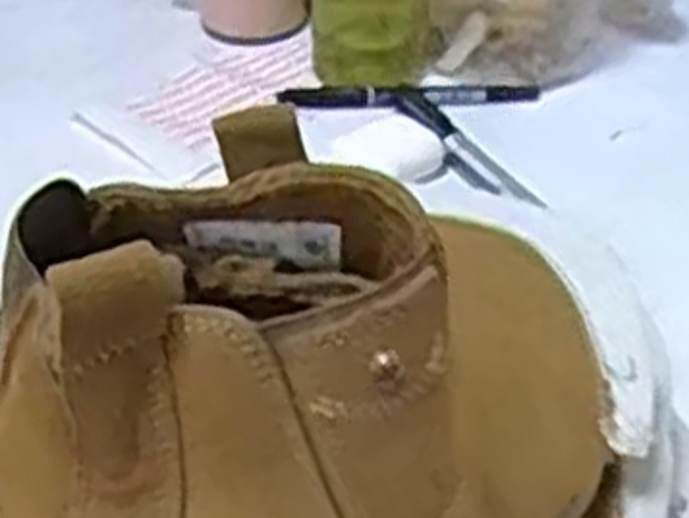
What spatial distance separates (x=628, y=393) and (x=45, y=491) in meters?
0.21

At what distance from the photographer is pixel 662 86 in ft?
2.64

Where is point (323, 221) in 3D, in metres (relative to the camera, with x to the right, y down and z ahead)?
(-0.005, -0.009, 0.344)

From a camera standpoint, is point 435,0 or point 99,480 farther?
point 435,0

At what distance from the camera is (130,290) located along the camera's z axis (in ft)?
0.98

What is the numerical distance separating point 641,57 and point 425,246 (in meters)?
0.53

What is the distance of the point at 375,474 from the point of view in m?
0.33

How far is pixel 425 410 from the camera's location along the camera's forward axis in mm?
328

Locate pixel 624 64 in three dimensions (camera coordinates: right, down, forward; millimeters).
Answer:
(161, -113, 817)

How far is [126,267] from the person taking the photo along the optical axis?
297 millimetres

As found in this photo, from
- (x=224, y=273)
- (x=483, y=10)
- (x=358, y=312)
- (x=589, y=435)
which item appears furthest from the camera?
(x=483, y=10)

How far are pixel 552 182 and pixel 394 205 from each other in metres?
0.42

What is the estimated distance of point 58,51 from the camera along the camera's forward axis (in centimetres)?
86.4

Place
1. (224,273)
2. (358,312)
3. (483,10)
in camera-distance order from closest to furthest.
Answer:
(358,312) → (224,273) → (483,10)

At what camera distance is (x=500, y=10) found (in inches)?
31.37

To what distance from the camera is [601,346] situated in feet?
1.60

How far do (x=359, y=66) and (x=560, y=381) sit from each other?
0.38 meters

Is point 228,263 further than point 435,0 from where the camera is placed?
No

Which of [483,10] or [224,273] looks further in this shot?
[483,10]

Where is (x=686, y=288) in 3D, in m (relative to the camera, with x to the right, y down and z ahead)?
(0.157, 0.013, 0.665)

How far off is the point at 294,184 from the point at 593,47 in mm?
526

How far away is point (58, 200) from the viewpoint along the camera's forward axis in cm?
33.9
